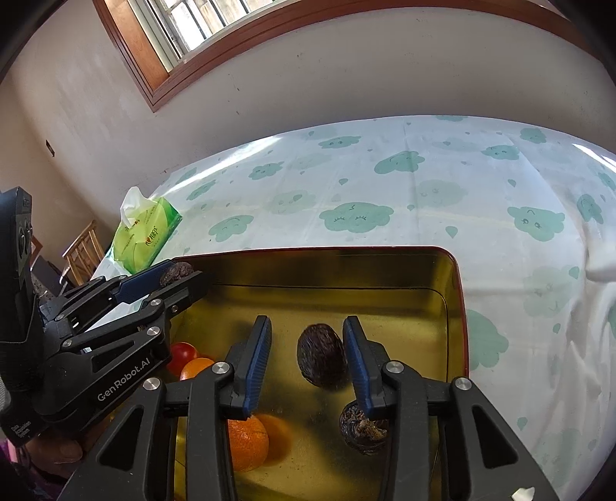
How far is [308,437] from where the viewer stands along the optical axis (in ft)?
0.394

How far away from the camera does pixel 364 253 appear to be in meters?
0.135

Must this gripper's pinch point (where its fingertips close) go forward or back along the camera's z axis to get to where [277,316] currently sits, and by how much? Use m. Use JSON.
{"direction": "forward", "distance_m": 0.055}

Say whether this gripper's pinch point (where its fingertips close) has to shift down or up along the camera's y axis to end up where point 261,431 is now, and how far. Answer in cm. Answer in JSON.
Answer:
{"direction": "down", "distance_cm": 6.3}

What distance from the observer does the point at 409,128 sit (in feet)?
0.985

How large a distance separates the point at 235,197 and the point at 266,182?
5.2cm

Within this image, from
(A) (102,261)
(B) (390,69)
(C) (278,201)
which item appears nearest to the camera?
(C) (278,201)

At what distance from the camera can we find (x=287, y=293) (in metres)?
0.193

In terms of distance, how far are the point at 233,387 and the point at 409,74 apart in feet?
1.788

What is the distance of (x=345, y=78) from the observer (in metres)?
0.390

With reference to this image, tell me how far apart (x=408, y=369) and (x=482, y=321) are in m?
0.095

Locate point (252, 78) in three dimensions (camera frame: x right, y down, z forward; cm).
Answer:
(-13.3, -45.1, 44.1)

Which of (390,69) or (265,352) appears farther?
(390,69)

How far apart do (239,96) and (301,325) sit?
605 millimetres

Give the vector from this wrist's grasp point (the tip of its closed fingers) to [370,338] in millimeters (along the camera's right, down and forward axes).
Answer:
(42, 15, 20)

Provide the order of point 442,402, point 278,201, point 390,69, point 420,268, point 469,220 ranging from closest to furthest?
point 442,402 → point 420,268 → point 469,220 → point 278,201 → point 390,69

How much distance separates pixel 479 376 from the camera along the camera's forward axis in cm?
10.4

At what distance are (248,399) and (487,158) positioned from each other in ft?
1.088

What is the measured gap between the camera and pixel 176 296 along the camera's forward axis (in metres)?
0.131

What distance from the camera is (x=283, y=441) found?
4.82 inches

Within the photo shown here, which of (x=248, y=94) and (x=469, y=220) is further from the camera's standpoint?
(x=248, y=94)

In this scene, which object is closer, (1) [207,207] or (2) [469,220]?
(2) [469,220]

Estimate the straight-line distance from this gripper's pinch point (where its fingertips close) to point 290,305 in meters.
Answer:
0.059

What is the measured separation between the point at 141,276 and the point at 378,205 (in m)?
0.219

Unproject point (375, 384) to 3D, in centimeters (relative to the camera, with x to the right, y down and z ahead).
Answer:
(2.3, 4.1, 7.0)

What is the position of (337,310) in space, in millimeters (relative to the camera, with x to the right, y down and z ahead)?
(22, 35, 169)

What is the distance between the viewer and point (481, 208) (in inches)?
6.90
